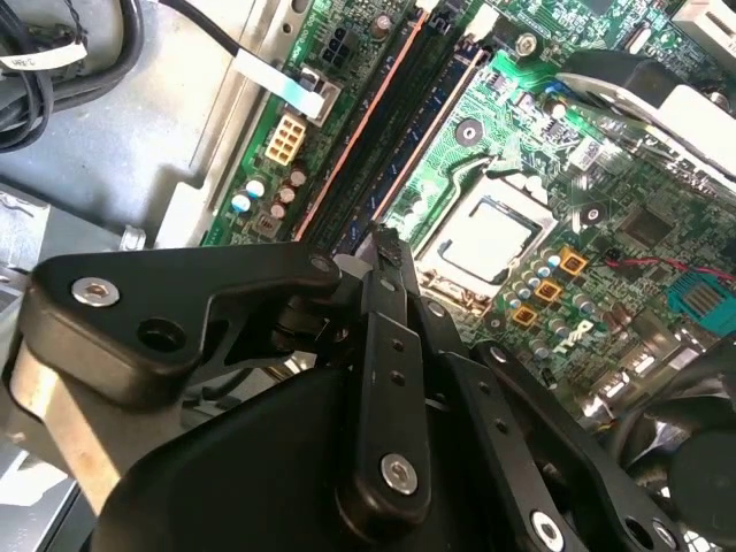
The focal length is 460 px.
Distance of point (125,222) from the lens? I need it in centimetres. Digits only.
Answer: 23.2
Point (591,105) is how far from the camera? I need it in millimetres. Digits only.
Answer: 162
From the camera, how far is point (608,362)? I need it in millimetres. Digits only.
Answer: 269
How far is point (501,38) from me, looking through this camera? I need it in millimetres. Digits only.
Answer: 162
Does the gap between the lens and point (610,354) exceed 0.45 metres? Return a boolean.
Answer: False
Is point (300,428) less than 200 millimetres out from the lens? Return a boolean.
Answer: True
